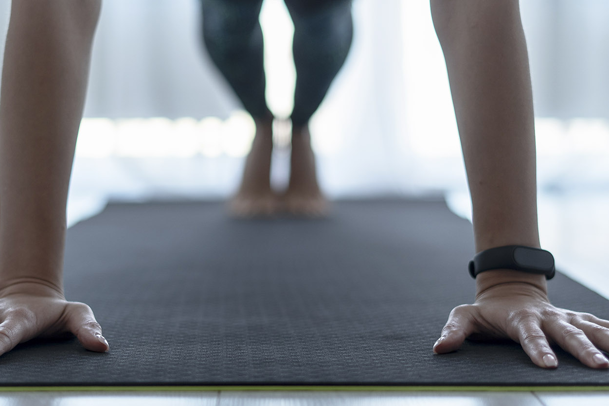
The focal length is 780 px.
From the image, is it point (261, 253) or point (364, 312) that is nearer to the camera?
point (364, 312)

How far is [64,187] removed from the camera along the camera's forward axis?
0.77m

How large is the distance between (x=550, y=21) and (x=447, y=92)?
405 millimetres

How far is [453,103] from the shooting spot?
82 centimetres

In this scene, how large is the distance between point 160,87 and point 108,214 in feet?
2.52

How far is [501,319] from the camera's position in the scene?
73cm

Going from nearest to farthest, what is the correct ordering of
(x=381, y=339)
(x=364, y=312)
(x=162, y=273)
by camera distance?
(x=381, y=339) → (x=364, y=312) → (x=162, y=273)

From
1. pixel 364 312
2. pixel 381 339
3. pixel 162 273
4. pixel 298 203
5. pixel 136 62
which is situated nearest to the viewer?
pixel 381 339

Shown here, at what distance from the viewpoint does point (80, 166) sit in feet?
8.54

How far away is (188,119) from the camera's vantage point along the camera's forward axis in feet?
8.65

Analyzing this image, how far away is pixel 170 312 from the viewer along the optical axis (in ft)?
2.92

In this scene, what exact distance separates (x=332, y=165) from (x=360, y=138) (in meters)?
0.13

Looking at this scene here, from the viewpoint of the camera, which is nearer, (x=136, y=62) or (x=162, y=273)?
(x=162, y=273)

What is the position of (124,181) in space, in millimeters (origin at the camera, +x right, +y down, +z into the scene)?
(-600, -73, 2593)

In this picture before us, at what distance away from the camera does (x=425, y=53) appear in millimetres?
2707

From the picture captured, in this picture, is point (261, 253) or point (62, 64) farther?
point (261, 253)

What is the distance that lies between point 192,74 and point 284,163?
1.87 ft

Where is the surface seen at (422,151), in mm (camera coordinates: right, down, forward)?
(405, -177, 2749)

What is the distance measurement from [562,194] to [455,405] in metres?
2.05

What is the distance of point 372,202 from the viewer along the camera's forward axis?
92.7 inches

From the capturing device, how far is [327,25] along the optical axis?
1.82m

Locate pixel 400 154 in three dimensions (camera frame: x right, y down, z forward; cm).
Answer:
(32, -16, 267)

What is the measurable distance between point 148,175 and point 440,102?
1021mm
